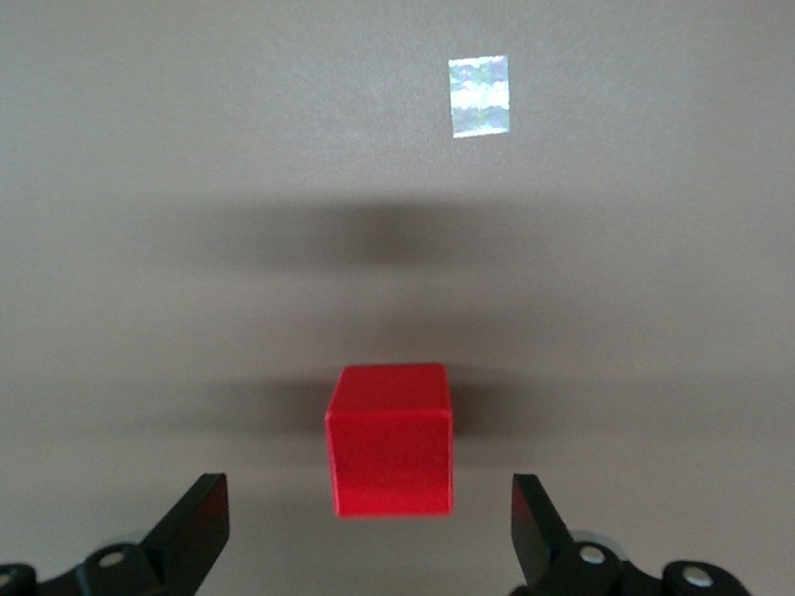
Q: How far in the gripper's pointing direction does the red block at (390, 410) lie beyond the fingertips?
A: 0.026 meters ahead.
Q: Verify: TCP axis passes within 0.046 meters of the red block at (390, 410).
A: yes
